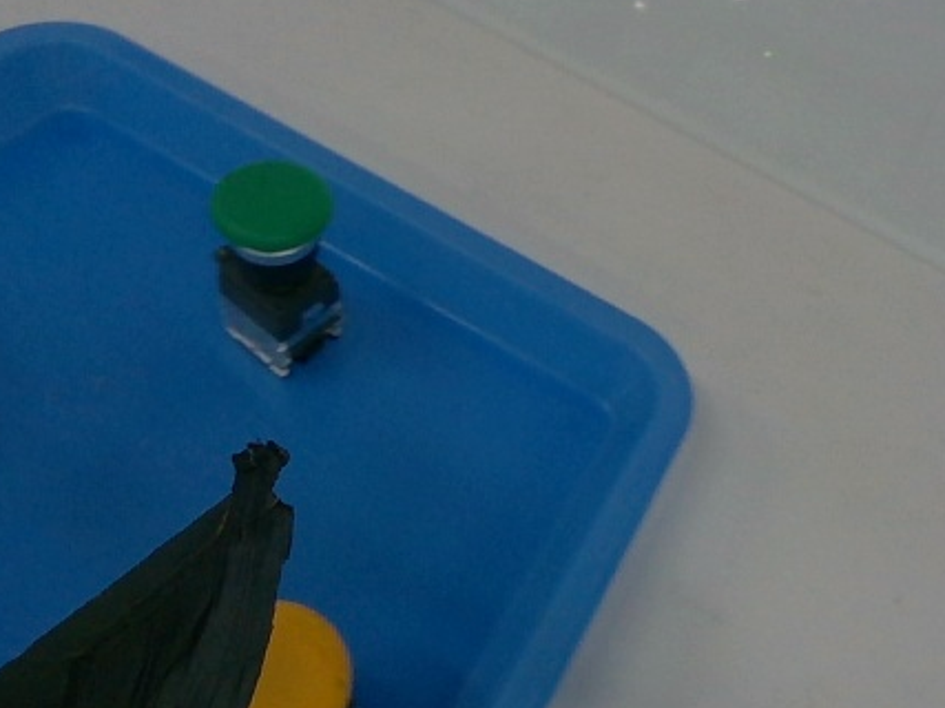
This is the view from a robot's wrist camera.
Q: Would the yellow button at (302, 698) be on the right or left hand side of a person looking over the camera's shoulder?
A: Left
Q: If fog creeps into the image from the top edge, which of the yellow button at (302, 698) or the green button at (273, 206) is swallowed first?
A: The green button
